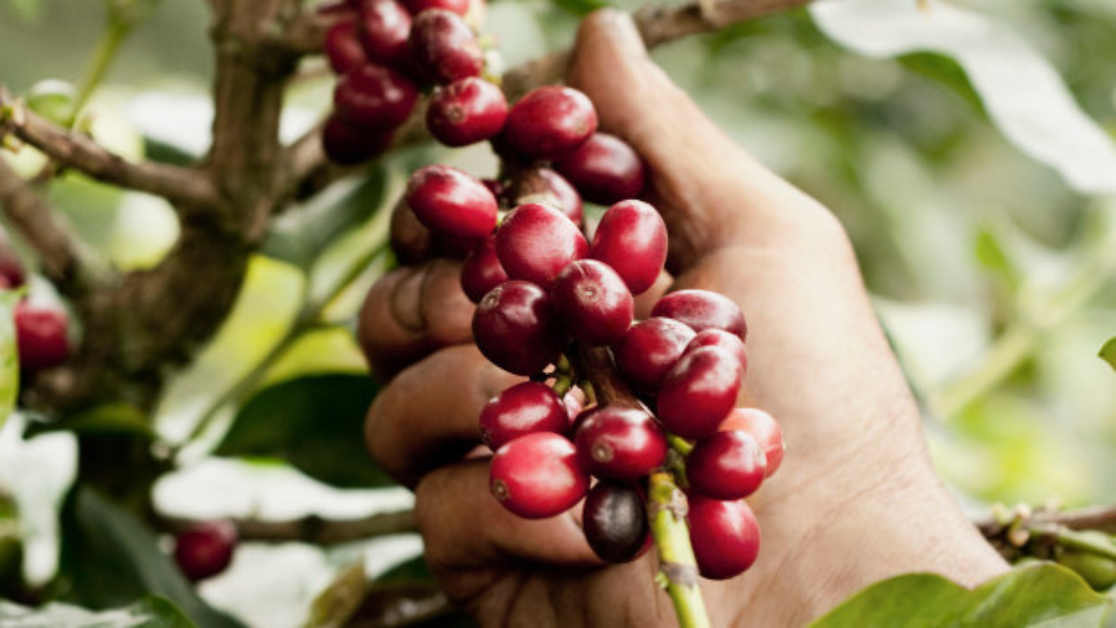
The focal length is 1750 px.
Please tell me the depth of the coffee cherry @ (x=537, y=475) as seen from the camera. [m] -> 0.240
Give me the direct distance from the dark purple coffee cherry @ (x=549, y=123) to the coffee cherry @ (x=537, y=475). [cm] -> 7.8
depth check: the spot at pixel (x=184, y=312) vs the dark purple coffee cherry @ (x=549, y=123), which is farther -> spot at pixel (x=184, y=312)
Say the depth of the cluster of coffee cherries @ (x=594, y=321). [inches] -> 9.6
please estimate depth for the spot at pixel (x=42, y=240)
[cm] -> 38.6
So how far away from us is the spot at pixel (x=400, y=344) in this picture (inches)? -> 13.6
